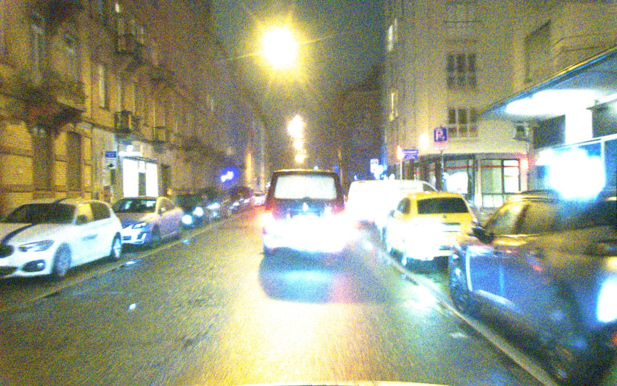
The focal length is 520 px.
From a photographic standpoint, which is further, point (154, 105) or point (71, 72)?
point (154, 105)

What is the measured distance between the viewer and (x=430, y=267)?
10.2 m

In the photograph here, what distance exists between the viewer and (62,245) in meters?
9.25

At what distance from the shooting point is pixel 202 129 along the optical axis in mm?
45931

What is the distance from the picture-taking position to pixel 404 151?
62.3 feet

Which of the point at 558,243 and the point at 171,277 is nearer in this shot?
the point at 558,243

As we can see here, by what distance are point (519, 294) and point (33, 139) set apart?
16682 millimetres

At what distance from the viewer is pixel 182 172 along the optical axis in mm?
37859

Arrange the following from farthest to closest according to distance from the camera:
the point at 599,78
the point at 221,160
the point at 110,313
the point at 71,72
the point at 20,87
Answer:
the point at 221,160, the point at 71,72, the point at 20,87, the point at 599,78, the point at 110,313

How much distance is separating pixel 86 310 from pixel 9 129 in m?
11.3

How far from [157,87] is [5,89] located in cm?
1543

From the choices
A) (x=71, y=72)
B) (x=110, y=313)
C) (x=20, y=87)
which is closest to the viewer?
(x=110, y=313)

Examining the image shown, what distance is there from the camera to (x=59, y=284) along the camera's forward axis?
29.1ft

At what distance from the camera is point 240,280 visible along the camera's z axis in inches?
348

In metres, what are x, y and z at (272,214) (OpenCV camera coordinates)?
(-0.87, 0.50, 11.05)

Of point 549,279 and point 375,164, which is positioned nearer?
point 549,279

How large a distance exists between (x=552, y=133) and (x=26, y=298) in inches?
572

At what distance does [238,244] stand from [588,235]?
1196 cm

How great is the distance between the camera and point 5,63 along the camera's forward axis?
51.0ft

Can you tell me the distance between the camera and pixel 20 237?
8.79 m

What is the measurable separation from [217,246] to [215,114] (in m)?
40.0

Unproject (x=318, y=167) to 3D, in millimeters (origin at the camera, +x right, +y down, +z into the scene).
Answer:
(115, -461, 11078)

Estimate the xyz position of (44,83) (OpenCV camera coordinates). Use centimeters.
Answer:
(-947, -356, 1826)
